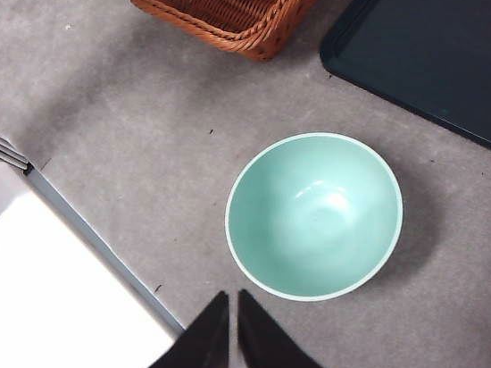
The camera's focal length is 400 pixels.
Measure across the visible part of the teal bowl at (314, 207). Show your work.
True span ≈ 12.2 cm
Edges: (226, 216), (402, 216)
Span in the image = 402 − 226 = 176 px
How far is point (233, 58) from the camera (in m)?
0.416
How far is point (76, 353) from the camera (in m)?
0.374
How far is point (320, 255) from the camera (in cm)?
31.2
